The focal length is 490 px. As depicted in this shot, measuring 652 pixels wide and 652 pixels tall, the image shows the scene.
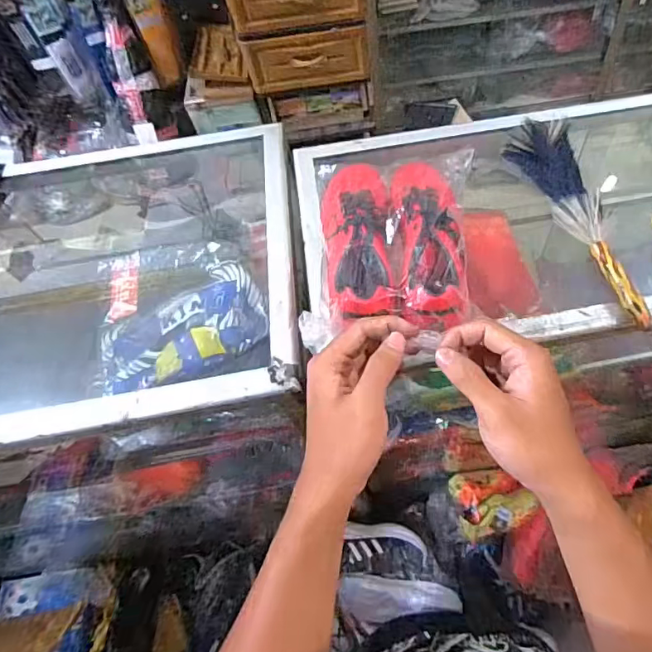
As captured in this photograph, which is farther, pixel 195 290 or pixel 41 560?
pixel 41 560

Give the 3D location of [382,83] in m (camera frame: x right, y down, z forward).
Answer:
(0.221, -0.939, 1.754)

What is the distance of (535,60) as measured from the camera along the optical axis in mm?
1725

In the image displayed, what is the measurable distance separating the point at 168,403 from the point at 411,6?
5.414 ft

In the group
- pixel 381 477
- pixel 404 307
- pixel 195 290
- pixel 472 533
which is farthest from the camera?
pixel 381 477

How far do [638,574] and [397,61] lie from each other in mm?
1810

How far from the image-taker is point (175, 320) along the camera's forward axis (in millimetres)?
685

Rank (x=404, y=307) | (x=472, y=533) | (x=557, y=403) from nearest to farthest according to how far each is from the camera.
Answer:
(x=557, y=403), (x=404, y=307), (x=472, y=533)

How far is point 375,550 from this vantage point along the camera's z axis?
3.774 ft

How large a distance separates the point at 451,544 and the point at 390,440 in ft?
0.909

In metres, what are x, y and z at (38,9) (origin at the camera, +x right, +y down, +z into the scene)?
(-0.953, -1.071, 1.643)

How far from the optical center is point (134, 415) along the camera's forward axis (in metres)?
0.548

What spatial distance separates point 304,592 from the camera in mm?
373

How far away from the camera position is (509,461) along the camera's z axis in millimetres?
336

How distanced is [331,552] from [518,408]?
173 millimetres

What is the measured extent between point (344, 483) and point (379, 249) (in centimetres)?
25.3

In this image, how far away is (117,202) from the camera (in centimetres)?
209.9

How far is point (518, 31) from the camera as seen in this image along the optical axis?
164.3 centimetres

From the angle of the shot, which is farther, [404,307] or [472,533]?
[472,533]

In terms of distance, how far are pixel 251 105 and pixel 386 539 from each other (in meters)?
1.463

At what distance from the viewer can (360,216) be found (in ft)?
1.762

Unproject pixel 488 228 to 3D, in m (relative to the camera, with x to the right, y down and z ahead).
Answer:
(0.286, -0.172, 0.802)

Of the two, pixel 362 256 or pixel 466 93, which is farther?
pixel 466 93
